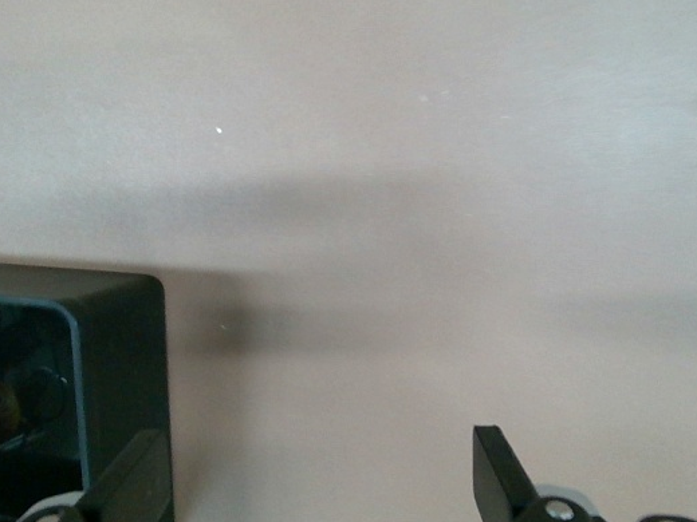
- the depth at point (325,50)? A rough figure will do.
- 32cm
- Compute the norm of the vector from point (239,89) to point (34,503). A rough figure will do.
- 35cm
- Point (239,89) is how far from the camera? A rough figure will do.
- 34cm
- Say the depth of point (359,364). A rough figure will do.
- 36cm
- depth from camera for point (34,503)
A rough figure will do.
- 40cm
